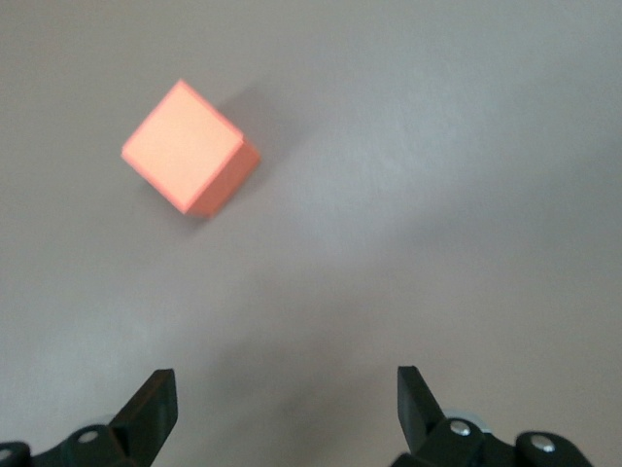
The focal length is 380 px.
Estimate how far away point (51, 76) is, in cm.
30.8
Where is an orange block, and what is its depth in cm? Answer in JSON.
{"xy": [187, 150], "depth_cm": 24.4}
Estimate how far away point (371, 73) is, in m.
0.290
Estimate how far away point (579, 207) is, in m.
0.280
